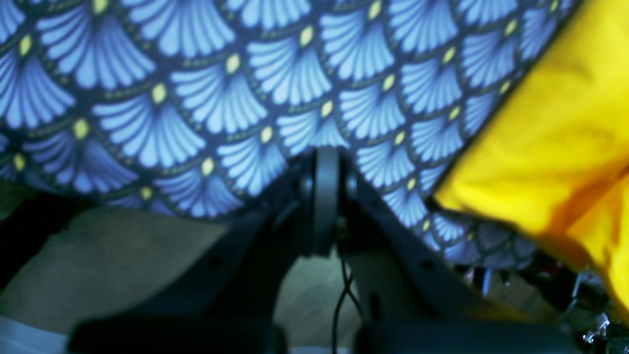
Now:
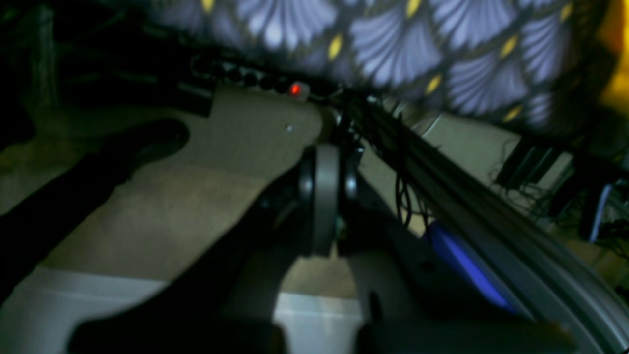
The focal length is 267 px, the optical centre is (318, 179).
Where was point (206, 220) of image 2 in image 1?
[151, 268]
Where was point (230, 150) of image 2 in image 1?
hidden
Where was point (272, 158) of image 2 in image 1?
hidden
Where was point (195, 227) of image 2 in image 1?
[139, 276]
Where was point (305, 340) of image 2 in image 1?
out of view
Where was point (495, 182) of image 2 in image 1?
hidden
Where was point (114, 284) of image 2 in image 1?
[35, 343]
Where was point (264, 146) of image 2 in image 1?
hidden
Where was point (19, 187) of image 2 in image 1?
out of view
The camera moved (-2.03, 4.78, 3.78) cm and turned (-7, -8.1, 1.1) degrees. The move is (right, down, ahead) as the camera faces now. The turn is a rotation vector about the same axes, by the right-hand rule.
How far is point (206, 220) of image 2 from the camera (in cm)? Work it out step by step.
In image 1: (151, 268)
Lens distortion: small
With the camera's turn undone = (151, 268) rotated by (7, 8.1, -1.1) degrees = (205, 231)
Shift in y = 231 − 220 = 11 px
Pixels from centre = 231 − 179 = 52 px
Depth = (focal length × move down − pixels from centre × move ahead) / shift = (267 × 4.78 − 52 × 3.78) / 11 = (1276.26 − 196.56) / 11 = 1079.7 / 11 = 98.2 cm
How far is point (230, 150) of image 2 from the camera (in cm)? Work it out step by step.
In image 1: hidden, so can't triangulate
Depth by eye ≈ 86.7 cm
